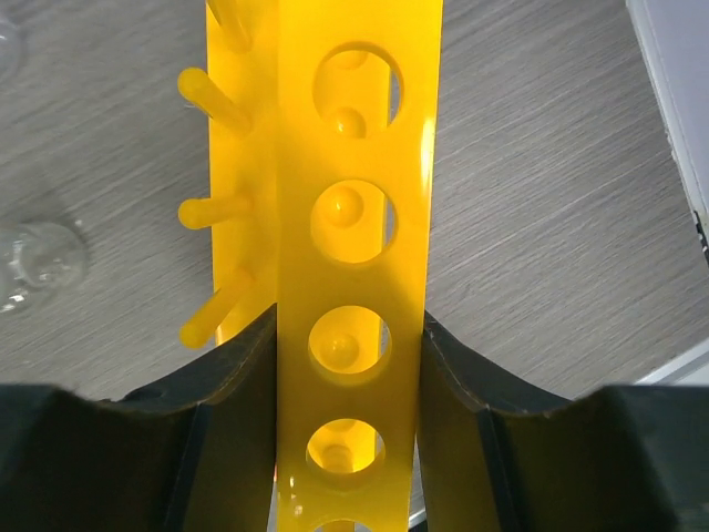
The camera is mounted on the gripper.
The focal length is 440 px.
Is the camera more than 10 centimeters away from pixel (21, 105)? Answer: yes
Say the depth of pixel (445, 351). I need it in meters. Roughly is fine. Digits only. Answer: 0.10
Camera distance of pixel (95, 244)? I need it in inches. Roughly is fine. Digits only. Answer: 10
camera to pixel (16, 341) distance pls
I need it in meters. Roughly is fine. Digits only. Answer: 0.26
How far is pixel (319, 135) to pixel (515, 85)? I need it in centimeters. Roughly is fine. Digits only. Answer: 23
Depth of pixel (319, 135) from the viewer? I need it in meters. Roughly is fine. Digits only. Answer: 0.10
